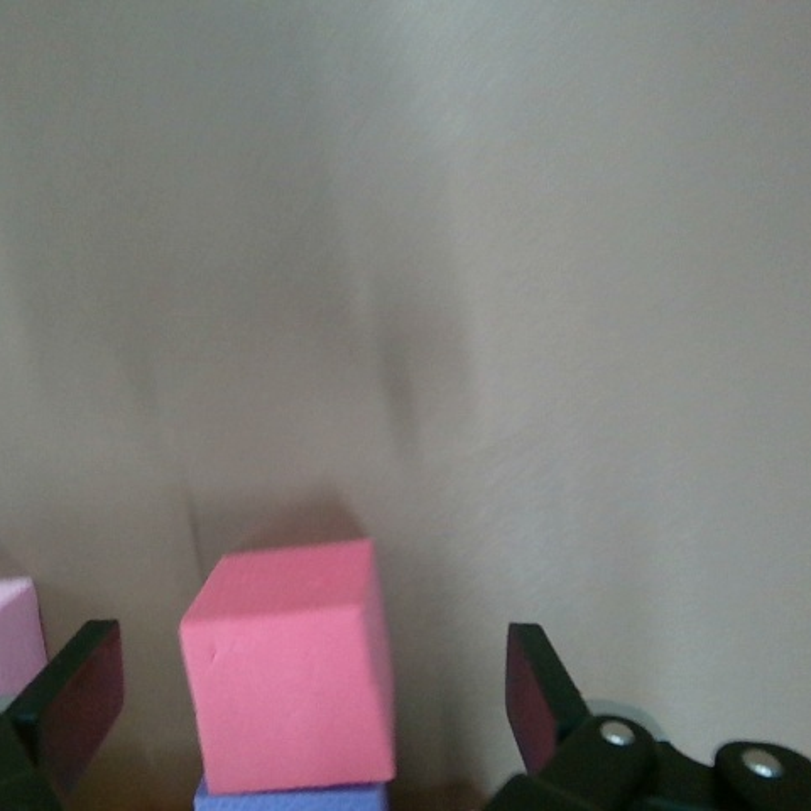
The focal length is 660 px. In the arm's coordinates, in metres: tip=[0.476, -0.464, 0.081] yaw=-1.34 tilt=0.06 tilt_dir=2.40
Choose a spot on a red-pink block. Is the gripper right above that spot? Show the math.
Red-pink block: pixel (284, 632)
Spot straight below the gripper: (327, 598)
Error right in the picture ≈ -0.012 m
Error up in the picture ≈ -0.007 m
Picture right, in the arm's axes = (cos(yaw), sin(yaw)) = (cos(-1.34), sin(-1.34)) = (0.229, -0.973)
Picture up, in the arm's axes = (-sin(yaw), cos(yaw)) = (0.973, 0.229)
Move = error right × picture right + error up × picture up = -0.012 × (0.229, -0.973) + (-0.007) × (0.973, 0.229) = (-0.010, 0.010) m
Goal = tip + move = (0.476, -0.464) + (-0.010, 0.010) = (0.466, -0.454) m
Distance to move = √((-0.010)² + 0.010²) = 0.014 m
Lined up (within 0.02 m)? 0.014 < 0.02, so yes
